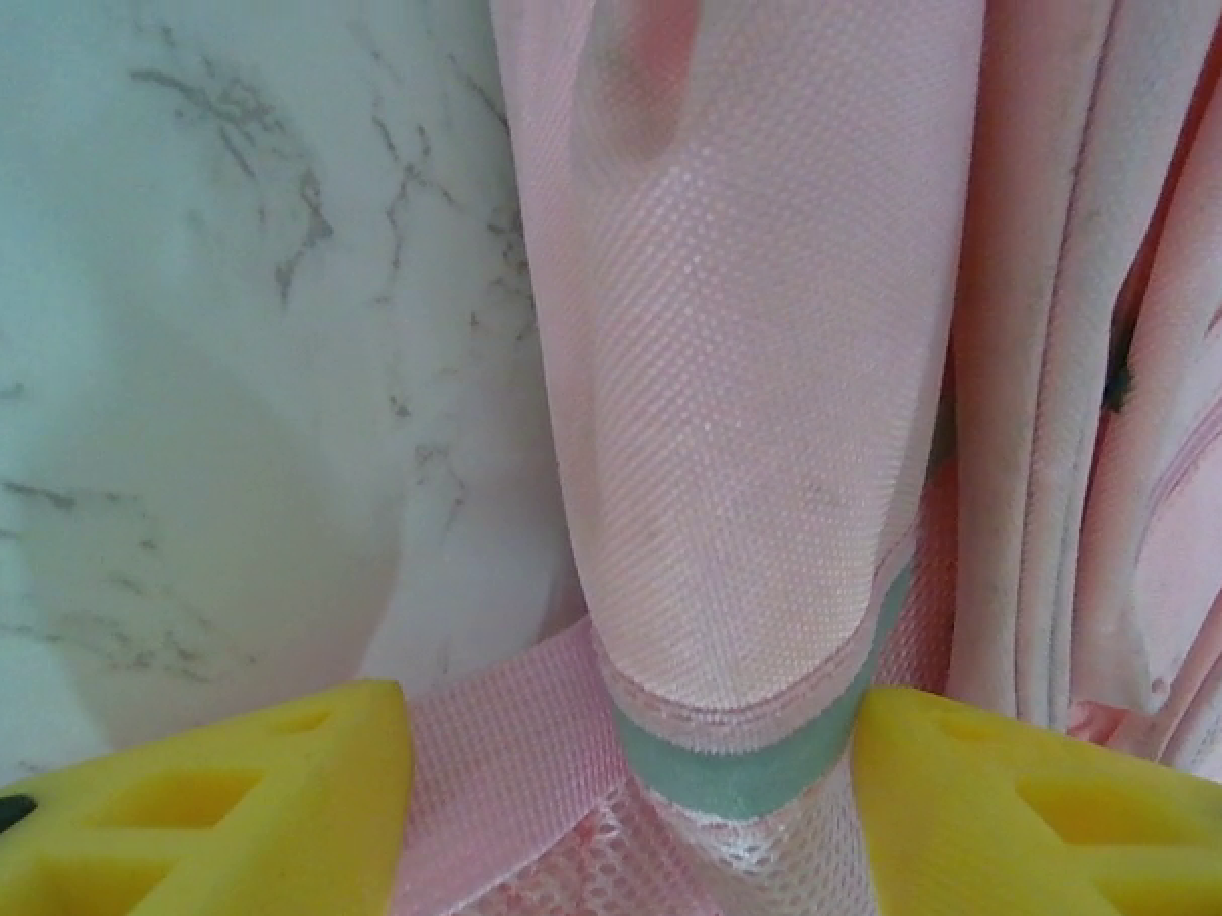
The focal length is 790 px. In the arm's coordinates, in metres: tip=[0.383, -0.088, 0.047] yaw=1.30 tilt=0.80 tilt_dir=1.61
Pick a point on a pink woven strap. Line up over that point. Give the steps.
Pink woven strap: pixel (759, 403)
Spot straight below the gripper: (633, 725)
Offset right in the image ≈ -0.003 m
Offset up in the image ≈ 0.042 m
Image right, in the arm's axes = (cos(yaw), sin(yaw)) = (cos(1.30), sin(1.30)) = (0.267, 0.964)
Image up, in the arm's axes = (-sin(yaw), cos(yaw)) = (-0.964, 0.267)
Move = offset right * image right + offset up * image up = -0.003 * (0.267, 0.964) + 0.042 * (-0.964, 0.267) = (-0.041, 0.008) m
New position = tip + move = (0.383, -0.088) + (-0.041, 0.008) = (0.342, -0.080) m
Distance to move = sqrt((-0.041)^2 + 0.008^2) = 0.042 m
Lined up already (within 0.02 m)? 0.042 >= 0.02, so no
